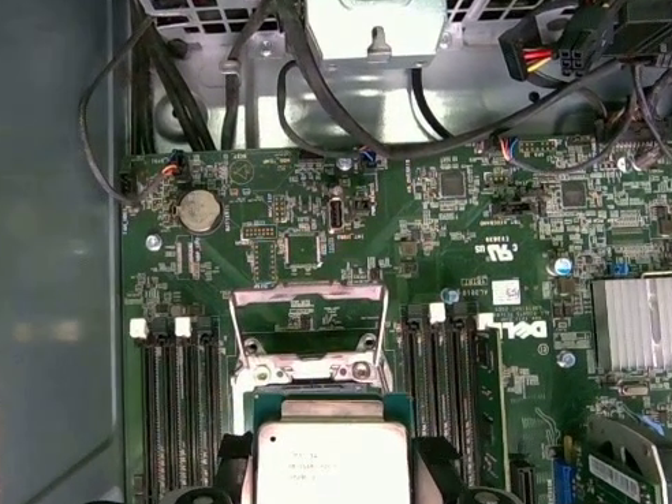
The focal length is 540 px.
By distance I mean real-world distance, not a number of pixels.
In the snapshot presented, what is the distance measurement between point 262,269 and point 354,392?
0.116m

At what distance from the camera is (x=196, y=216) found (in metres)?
0.254

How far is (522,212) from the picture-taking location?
0.263m

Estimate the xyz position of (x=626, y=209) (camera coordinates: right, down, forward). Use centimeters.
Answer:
(14.0, -2.1, 26.9)

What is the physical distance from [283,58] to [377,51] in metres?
0.109

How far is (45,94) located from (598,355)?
262mm

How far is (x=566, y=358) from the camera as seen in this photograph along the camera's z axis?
0.858 feet

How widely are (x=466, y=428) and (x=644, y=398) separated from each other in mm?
86

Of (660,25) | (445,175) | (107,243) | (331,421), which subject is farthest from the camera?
(445,175)

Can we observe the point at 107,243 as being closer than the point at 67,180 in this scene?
No

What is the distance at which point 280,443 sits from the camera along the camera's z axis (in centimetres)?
14.8

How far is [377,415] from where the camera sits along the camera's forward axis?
152 millimetres

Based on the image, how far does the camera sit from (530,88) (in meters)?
0.284

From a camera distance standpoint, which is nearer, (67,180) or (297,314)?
(67,180)

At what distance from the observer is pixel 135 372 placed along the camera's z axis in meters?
0.252

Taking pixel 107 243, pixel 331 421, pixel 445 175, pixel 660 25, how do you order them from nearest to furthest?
pixel 331 421 < pixel 660 25 < pixel 107 243 < pixel 445 175

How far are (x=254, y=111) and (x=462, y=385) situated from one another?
0.171 metres

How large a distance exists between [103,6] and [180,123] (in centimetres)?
6.5

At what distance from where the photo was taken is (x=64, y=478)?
0.194m

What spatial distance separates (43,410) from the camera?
0.591ft

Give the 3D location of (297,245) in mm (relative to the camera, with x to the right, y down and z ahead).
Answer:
(-19, -3, 261)

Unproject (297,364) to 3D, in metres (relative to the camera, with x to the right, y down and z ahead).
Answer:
(-0.018, 0.052, 0.250)

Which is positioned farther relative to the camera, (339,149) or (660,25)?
(339,149)
